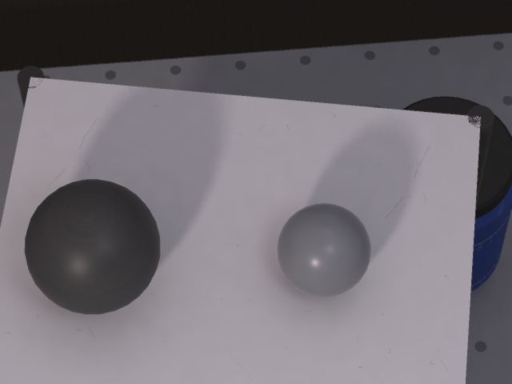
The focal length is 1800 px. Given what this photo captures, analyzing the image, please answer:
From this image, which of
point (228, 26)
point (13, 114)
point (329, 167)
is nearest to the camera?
point (329, 167)

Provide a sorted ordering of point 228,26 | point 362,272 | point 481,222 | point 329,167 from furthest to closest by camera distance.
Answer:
point 228,26 > point 481,222 > point 329,167 > point 362,272

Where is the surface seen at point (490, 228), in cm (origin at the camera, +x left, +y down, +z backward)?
(-14.1, 2.2, -107.8)

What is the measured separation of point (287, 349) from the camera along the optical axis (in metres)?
0.760

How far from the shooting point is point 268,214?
791 mm

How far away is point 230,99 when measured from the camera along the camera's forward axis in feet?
2.691

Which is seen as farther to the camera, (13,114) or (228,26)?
(228,26)

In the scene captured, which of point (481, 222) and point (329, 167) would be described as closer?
point (329, 167)

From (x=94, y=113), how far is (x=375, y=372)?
17.8cm

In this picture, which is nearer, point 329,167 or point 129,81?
point 329,167

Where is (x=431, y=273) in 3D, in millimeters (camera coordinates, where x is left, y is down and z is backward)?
(-76, 35, -777)

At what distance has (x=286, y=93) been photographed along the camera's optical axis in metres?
1.230

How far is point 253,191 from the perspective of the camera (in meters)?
0.797

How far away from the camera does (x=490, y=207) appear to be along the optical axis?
3.479ft

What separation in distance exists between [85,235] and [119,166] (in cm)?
8.5

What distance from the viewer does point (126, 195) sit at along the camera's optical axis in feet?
2.431

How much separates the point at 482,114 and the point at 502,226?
0.953 ft

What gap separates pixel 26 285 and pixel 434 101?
38.7 cm

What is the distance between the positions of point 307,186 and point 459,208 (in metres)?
0.068

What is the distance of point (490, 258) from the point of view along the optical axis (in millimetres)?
1123

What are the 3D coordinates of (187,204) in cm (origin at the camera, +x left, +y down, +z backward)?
(3.0, 0.5, -79.4)

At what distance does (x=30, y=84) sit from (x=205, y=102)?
0.267ft

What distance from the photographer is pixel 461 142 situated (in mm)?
808
